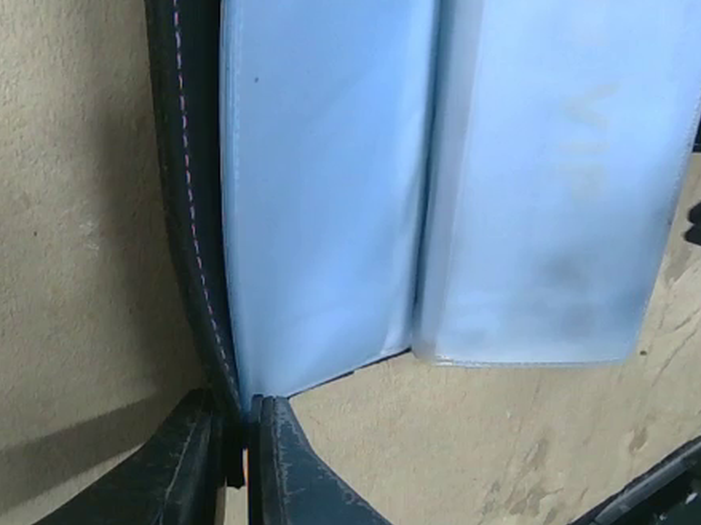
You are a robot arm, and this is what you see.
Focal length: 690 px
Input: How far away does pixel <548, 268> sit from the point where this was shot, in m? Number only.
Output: 0.168
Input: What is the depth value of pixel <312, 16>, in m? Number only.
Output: 0.120
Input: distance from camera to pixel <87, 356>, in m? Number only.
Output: 0.129
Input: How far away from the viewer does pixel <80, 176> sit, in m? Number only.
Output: 0.118
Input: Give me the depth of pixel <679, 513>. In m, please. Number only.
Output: 0.350
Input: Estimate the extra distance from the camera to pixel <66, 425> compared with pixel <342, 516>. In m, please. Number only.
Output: 0.051
